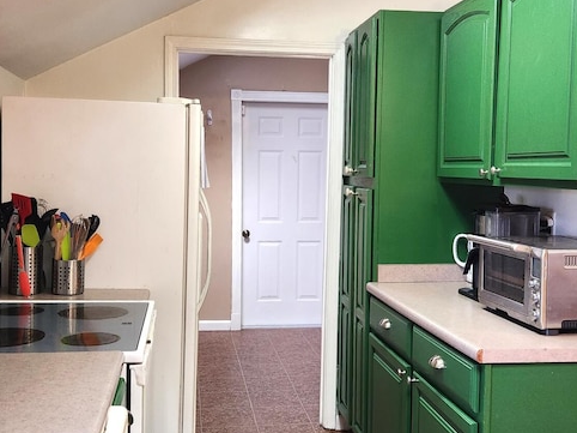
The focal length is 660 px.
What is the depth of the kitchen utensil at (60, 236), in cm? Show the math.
Opposite edges: (58, 211), (62, 260)
True span ≈ 18.2 cm
Span in pixels = √((62 - 58)² + (260 - 211)²) = 49 px
Depth = focal length × true span / span in pixels = 660 × 18.2 / 49 = 245.1 cm
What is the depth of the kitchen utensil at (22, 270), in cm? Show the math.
Opposite edges: (20, 235), (25, 298)
True span ≈ 23.4 cm
Span in pixels = √((25 - 20)² + (298 - 235)²) = 63 px
Depth = focal length × true span / span in pixels = 660 × 23.4 / 63 = 245.1 cm
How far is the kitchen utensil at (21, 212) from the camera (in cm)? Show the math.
Opposite edges: (12, 192), (21, 227)
True span ≈ 13.3 cm
Span in pixels = √((21 - 12)² + (227 - 192)²) = 36 px
Depth = focal length × true span / span in pixels = 660 × 13.3 / 36 = 243.8 cm
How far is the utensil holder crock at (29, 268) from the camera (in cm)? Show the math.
Opposite edges: (14, 242), (15, 296)
True span ≈ 20.2 cm
Span in pixels = √((15 - 14)² + (296 - 242)²) = 54 px
Depth = focal length × true span / span in pixels = 660 × 20.2 / 54 = 246.9 cm
